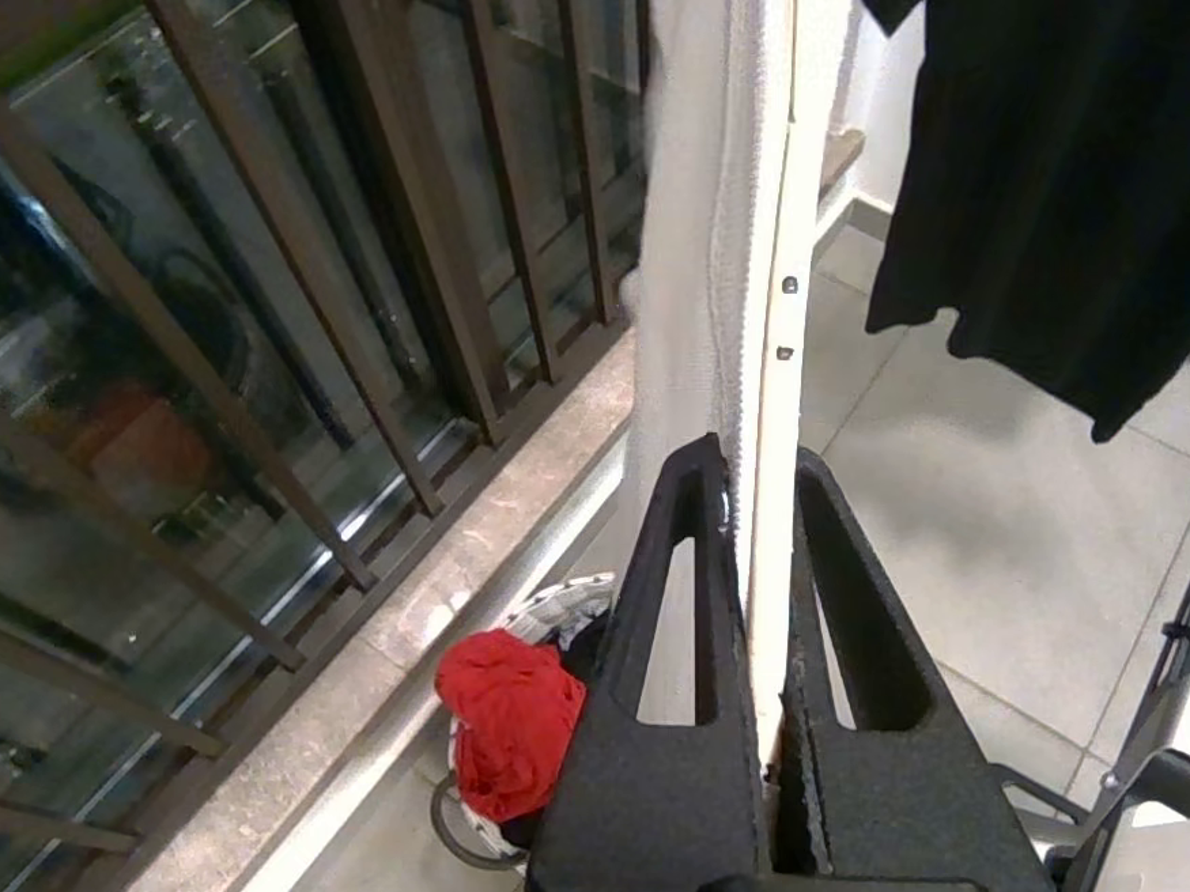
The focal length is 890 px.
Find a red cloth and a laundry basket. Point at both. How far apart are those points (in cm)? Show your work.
Red cloth: pixel (507, 688), depth: about 99.6 cm
Laundry basket: pixel (569, 603), depth: about 111.2 cm
Gap in the image plane: about 10.0 cm
Depth gap = 111.2 - 99.6 = 11.6 cm
Straight-line distance = sqrt(gap in the image plane^2 + depth gap^2) = sqrt(10.0^2 + 11.6^2) = 15.3 cm
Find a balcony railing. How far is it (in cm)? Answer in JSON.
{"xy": [218, 235], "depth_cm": 71.5}
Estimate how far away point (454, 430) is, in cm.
120.2
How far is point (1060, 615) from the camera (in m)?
1.361
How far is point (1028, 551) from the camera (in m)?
1.430
